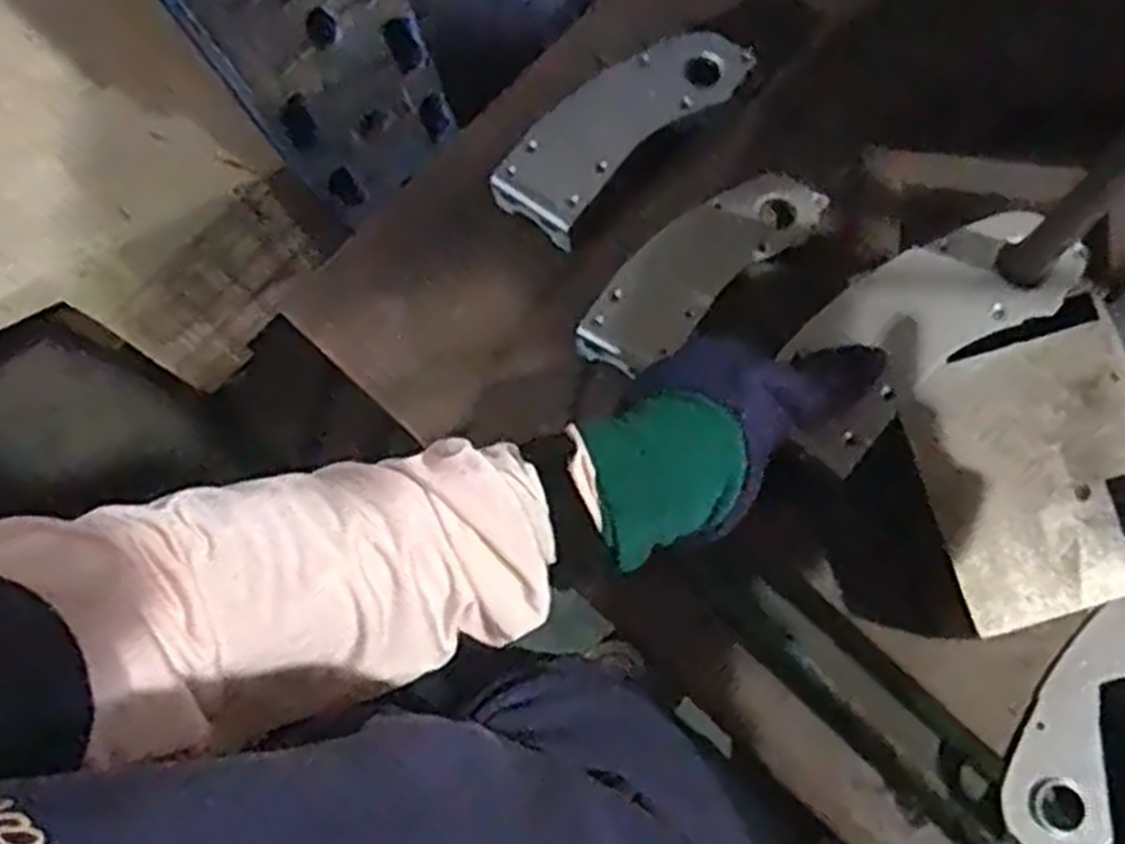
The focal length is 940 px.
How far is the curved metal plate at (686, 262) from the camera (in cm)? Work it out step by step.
Opposite edges: (587, 360), (795, 179)
Real size ≈ 17.6 cm
Size in pixels = √((795 - 587)² + (360 - 179)²) = 276 px
Depth = focal length · real size / size in pixels = 940 · 17.6 / 276 = 59.9 cm
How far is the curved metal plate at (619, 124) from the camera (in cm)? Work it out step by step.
Opposite edges: (522, 216), (718, 32)
Real size ≈ 17.5 cm
Size in pixels = √((718 - 522)² + (216 - 32)²) = 269 px
Depth = focal length · real size / size in pixels = 940 · 17.5 / 269 = 61.2 cm
